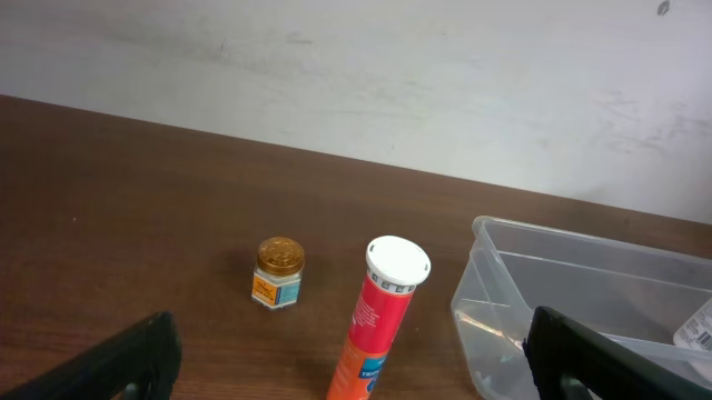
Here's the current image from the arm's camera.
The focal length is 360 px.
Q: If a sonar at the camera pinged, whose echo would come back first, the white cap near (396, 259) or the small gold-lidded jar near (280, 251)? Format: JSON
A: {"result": "the white cap"}
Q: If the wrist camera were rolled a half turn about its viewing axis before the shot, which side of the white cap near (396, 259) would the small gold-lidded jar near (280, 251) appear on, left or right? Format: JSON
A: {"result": "right"}
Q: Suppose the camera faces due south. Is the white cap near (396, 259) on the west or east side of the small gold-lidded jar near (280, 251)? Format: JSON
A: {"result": "west"}
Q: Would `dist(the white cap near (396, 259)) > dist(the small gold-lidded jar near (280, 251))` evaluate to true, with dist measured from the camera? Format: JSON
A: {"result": "no"}
